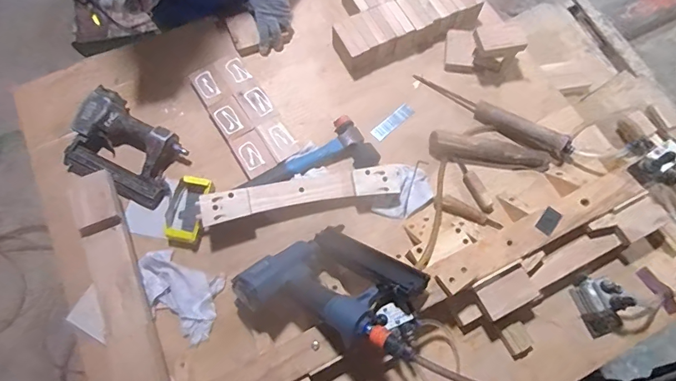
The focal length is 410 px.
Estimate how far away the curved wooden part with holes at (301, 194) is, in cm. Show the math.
Edge pixels: (199, 213), (403, 175)
Physical span ≈ 38.8 cm
Span in pixels = sqrt((403 - 199)^2 + (213 - 175)^2) = 208 px
Depth = focal length * physical span / span in pixels = 410 * 38.8 / 208 = 76.5 cm
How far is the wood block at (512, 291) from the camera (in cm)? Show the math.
Edge pixels: (483, 309), (532, 282)
Physical span ≈ 9.3 cm
Span in pixels = sqrt((532 - 483)^2 + (309 - 282)^2) = 56 px
Depth = focal length * physical span / span in pixels = 410 * 9.3 / 56 = 68.1 cm
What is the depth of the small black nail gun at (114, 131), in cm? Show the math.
Edge pixels: (71, 126), (169, 191)
Physical span ≈ 23.7 cm
Span in pixels = sqrt((169 - 71)^2 + (191 - 126)^2) = 118 px
Depth = focal length * physical span / span in pixels = 410 * 23.7 / 118 = 82.3 cm
